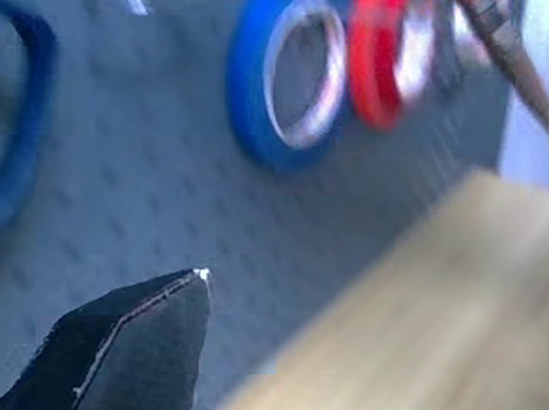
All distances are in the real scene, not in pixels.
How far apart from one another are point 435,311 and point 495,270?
0.082 meters

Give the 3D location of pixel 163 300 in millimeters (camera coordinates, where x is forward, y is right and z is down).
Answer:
(92, -13, 12)

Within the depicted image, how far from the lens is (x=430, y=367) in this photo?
47.8 cm

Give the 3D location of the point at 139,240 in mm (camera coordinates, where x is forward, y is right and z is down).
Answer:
(348, -60, 16)

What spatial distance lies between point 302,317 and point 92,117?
0.850ft

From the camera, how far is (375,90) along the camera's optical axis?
0.464 metres

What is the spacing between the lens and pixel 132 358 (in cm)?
8.1

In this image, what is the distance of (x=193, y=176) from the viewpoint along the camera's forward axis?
1.198 ft

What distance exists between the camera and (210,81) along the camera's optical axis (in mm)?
348

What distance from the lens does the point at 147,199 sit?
339 mm

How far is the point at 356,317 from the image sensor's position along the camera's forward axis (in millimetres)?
521

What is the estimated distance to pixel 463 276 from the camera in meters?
0.572

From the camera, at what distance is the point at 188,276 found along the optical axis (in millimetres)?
104

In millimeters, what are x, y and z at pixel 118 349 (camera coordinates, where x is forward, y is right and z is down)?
(79, -16, 15)
